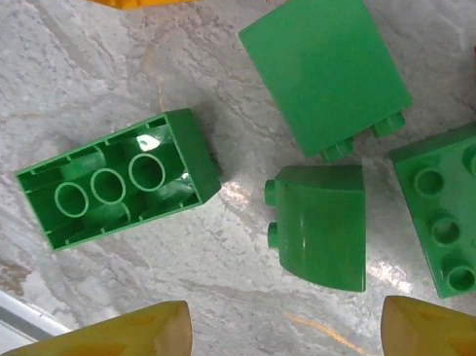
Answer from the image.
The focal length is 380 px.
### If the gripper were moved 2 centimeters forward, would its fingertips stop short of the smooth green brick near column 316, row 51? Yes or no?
yes

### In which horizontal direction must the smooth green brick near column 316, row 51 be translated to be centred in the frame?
left

